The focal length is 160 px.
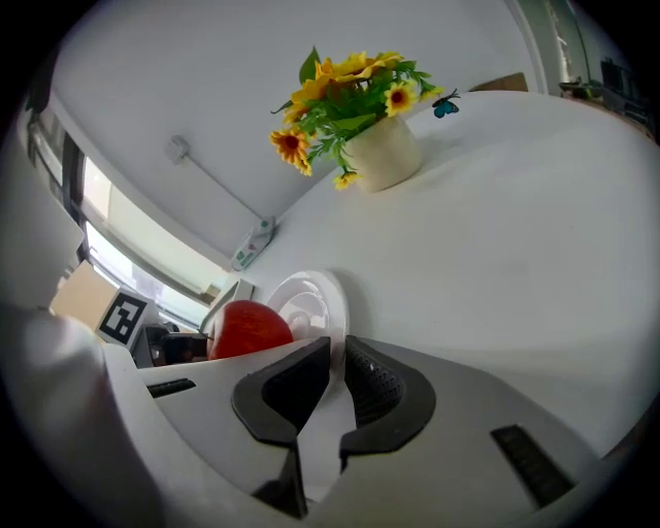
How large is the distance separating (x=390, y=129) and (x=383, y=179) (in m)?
0.063

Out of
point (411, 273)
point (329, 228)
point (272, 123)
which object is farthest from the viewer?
point (272, 123)

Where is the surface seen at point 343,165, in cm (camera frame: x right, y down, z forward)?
(0.8, -10.7, 15.6)

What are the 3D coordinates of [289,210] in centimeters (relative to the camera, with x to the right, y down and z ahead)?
(-15.2, -16.7, 48.1)

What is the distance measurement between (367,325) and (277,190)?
61.9 centimetres

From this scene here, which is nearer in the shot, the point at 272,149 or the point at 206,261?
the point at 272,149

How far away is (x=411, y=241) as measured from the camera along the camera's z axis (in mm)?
130

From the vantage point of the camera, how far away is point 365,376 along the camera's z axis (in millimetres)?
79

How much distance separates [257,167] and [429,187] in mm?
594

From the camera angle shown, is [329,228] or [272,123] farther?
[272,123]

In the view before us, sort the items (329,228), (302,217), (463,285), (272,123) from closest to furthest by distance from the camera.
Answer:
(463,285) < (329,228) < (302,217) < (272,123)

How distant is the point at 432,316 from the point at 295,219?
14.35 inches

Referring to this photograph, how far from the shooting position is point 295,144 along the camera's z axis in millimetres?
118

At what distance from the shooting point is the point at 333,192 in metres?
0.318

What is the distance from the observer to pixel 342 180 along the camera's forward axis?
6.14 inches

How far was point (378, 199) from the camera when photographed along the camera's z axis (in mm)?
195

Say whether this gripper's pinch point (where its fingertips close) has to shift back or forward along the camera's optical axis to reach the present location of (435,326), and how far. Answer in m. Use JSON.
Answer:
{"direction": "back", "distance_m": 0.021}

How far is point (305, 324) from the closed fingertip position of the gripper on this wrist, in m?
0.045

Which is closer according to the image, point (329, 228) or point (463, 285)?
point (463, 285)

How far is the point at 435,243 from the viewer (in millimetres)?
115

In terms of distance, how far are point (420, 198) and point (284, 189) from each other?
56.0cm

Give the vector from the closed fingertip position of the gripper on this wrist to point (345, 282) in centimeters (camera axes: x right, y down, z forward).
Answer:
(1.7, -3.3, 4.9)

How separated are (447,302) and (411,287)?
0.028 m

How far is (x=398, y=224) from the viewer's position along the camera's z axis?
0.151m

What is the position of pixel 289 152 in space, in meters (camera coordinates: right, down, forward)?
(-0.043, -0.101, 0.122)

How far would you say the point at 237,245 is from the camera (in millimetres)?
692

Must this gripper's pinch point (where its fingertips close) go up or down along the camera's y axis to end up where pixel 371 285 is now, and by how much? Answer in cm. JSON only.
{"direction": "up", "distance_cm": 3.3}
